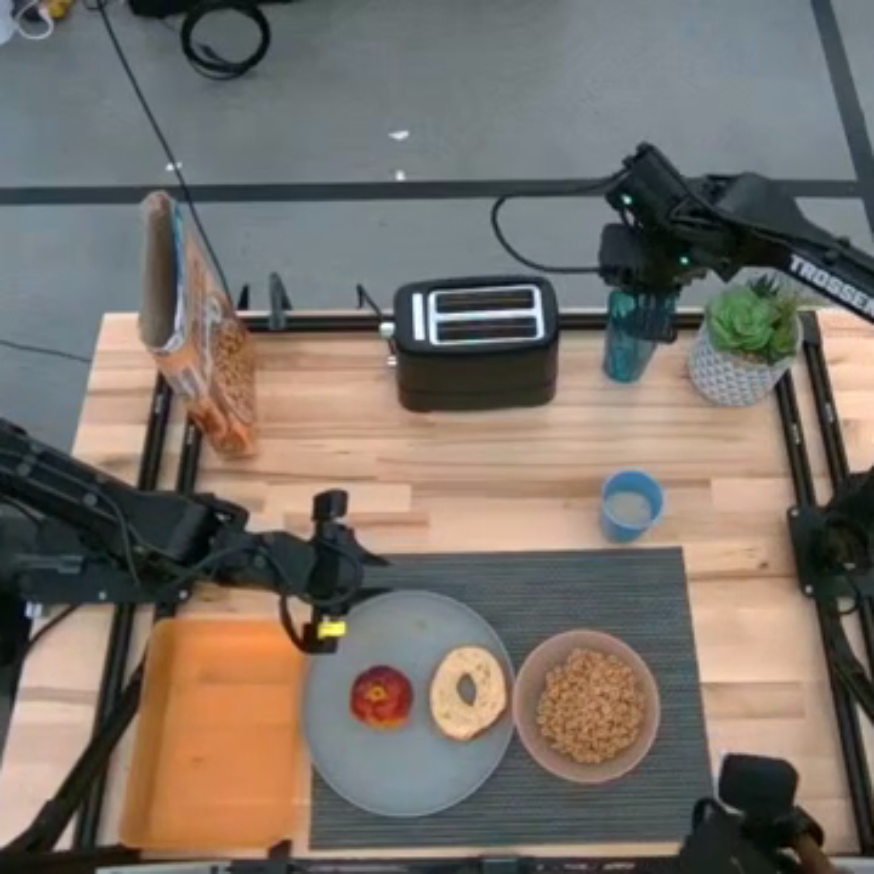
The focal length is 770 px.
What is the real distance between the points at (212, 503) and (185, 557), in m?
0.059
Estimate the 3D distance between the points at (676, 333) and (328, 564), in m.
0.463
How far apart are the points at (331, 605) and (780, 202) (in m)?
0.610
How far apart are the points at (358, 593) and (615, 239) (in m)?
0.492
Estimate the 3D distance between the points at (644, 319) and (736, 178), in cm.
19.6
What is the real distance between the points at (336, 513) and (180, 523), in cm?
17.0
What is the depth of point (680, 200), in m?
0.756
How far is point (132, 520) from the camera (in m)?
0.743
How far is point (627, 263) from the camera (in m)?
0.853
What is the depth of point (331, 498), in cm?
87.4
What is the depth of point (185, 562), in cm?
75.8
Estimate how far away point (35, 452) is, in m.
0.707
